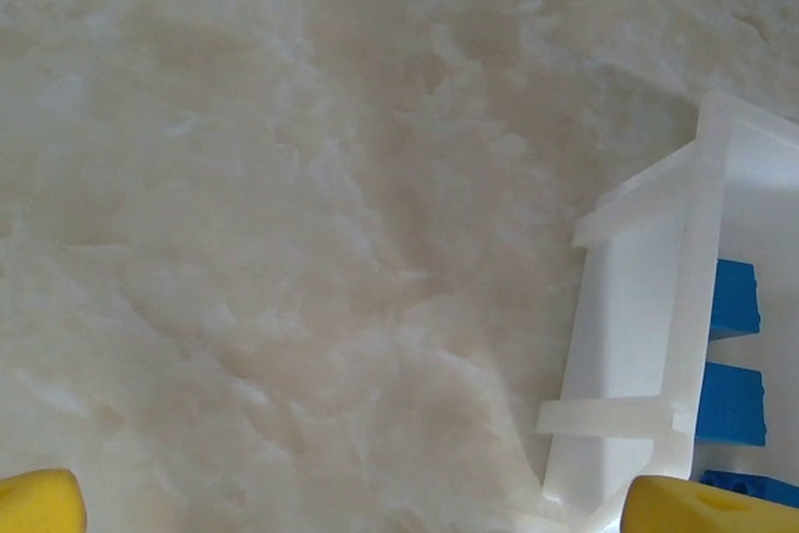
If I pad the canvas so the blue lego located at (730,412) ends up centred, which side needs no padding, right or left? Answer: left
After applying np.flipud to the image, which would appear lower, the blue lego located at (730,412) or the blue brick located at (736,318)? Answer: the blue brick
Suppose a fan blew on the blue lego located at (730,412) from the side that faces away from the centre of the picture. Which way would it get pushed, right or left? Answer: left
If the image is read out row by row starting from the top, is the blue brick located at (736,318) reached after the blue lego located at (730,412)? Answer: no
